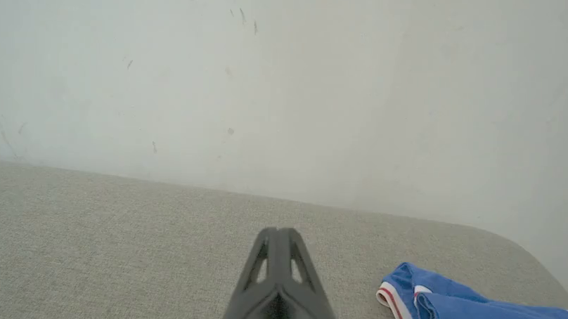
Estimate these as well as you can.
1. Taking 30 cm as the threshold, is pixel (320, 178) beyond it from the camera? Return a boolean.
True
